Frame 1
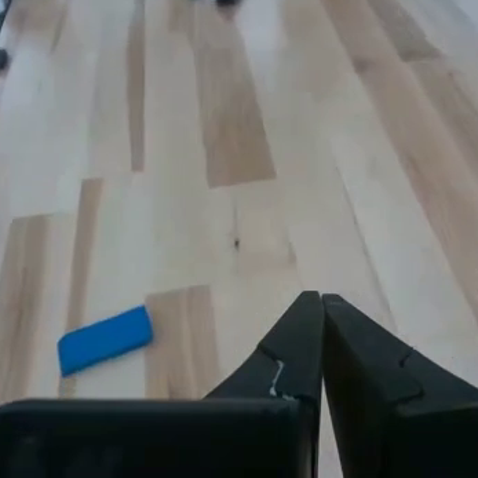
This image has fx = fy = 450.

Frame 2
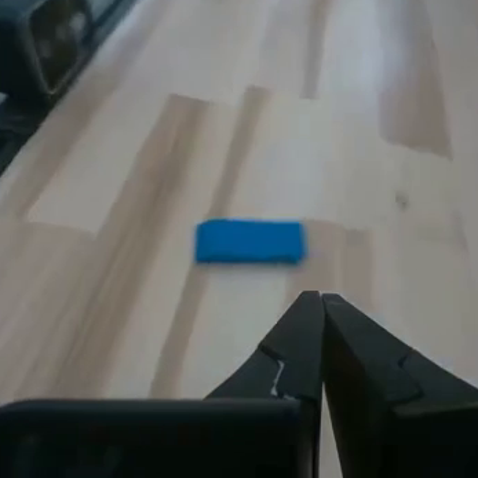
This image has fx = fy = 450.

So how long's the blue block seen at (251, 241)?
I make the blue block seen at (251, 241) about 5.0 centimetres.
